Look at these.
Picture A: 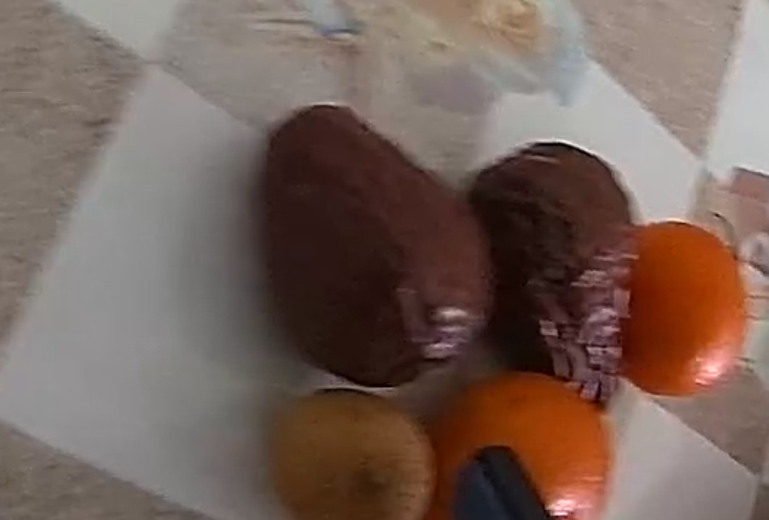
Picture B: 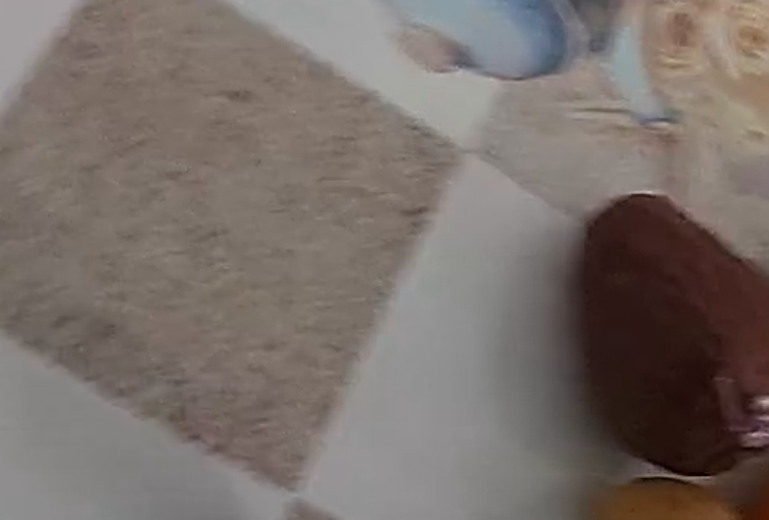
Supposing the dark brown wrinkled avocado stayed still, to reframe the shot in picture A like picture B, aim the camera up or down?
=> up
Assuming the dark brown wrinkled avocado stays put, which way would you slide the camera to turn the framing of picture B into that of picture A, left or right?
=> right
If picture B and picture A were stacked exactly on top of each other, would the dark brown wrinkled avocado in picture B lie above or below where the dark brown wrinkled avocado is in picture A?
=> below
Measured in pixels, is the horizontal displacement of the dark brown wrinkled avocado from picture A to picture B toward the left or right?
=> right
